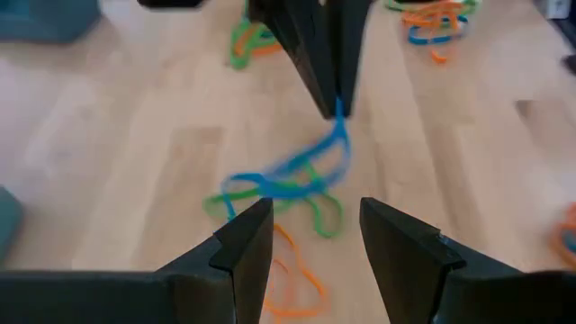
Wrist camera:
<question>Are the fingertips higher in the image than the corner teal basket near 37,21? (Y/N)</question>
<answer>N.</answer>
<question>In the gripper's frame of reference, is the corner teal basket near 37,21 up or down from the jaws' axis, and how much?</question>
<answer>Shift 0.097 m up.</answer>
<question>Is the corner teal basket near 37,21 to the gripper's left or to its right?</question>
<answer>Left, no doubt.</answer>
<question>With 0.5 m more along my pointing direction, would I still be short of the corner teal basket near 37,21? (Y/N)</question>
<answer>N</answer>
